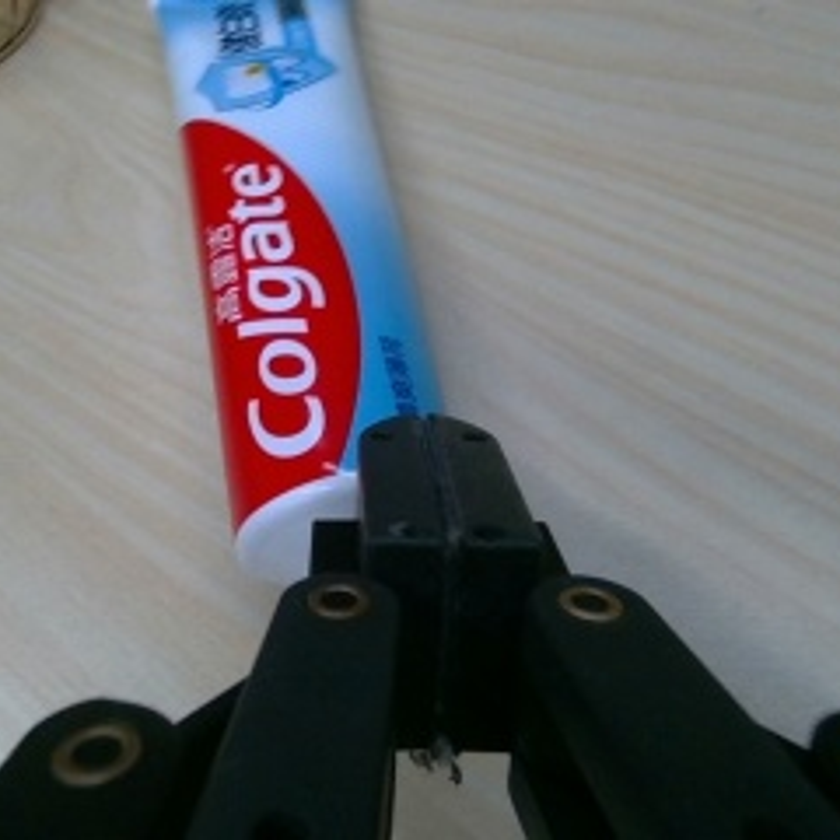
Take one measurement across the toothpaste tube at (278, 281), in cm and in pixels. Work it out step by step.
Actual size ≈ 4.1 cm
Opposite edges: (204, 293), (408, 262)
Apparent size = √((408 - 204)² + (293 - 262)²) = 206 px
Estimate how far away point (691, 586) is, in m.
0.130
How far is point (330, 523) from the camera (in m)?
0.095
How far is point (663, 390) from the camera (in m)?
0.148
